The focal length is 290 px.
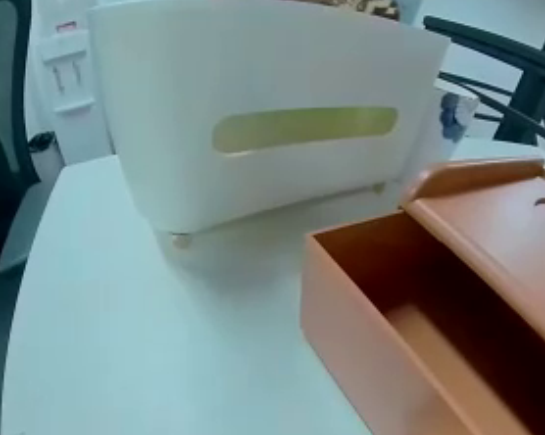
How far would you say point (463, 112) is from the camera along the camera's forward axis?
0.215m

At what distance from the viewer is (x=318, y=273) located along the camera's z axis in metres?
0.129

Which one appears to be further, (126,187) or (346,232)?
(126,187)

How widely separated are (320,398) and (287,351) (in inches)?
1.09

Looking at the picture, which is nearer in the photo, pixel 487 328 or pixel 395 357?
pixel 395 357

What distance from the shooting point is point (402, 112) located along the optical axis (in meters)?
0.192

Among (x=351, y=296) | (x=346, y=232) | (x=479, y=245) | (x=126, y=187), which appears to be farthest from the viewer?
(x=126, y=187)

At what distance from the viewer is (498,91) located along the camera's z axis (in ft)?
6.080

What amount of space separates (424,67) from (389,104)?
1.40 inches

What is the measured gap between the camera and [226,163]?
0.159m

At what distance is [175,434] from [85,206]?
196mm

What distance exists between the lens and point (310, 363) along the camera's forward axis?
0.122 meters

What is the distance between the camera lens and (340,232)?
135 millimetres

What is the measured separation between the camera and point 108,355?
5.15 inches

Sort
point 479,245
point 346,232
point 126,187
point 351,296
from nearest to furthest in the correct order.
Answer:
1. point 479,245
2. point 351,296
3. point 346,232
4. point 126,187

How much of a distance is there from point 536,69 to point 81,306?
39.46 inches

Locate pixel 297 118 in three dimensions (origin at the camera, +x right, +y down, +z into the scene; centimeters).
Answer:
(1.2, -5.3, 16.4)

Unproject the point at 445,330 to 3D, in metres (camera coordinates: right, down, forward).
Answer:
(0.090, 0.056, 0.129)

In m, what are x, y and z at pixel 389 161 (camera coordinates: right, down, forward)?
(0.084, -0.045, 0.214)

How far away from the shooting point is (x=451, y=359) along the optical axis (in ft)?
0.386

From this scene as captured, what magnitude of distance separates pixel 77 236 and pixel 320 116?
7.04 inches

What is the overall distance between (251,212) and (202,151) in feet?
0.165

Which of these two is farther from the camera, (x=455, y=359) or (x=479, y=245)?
(x=455, y=359)
